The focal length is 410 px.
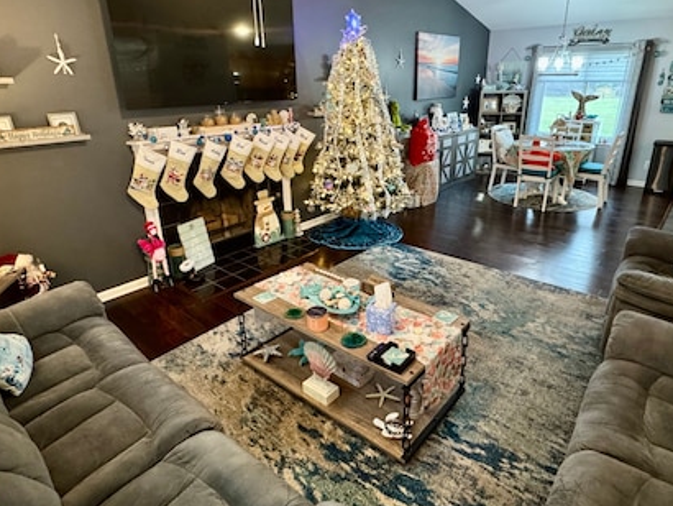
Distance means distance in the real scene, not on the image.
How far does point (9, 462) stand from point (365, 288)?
5.27ft

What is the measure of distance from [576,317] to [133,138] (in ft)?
11.0

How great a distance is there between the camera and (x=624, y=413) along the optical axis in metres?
1.43

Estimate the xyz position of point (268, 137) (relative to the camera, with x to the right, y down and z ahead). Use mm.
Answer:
(-609, -1070, 3730)

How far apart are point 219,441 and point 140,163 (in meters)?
2.30

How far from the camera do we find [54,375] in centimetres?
175

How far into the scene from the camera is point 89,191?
2942mm

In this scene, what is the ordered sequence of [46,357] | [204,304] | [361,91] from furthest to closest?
[361,91], [204,304], [46,357]

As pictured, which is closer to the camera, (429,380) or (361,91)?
(429,380)

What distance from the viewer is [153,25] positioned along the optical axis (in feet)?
9.42

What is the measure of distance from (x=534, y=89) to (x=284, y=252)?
5.31 meters

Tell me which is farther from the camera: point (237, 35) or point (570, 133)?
point (570, 133)

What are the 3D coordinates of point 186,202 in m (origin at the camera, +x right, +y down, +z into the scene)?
(-1.27, -0.44, 3.56)

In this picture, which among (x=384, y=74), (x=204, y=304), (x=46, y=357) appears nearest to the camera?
(x=46, y=357)

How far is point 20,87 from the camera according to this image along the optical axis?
251 centimetres

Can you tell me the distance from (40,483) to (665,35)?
301 inches

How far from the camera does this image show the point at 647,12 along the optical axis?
5165mm

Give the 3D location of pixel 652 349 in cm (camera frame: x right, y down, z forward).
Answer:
(126, 38, 161)

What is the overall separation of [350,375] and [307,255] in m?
1.93

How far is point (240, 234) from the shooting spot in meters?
4.00

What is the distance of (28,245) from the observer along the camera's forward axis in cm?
276

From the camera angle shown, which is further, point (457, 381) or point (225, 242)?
point (225, 242)

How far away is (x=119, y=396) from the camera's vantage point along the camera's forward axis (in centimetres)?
164
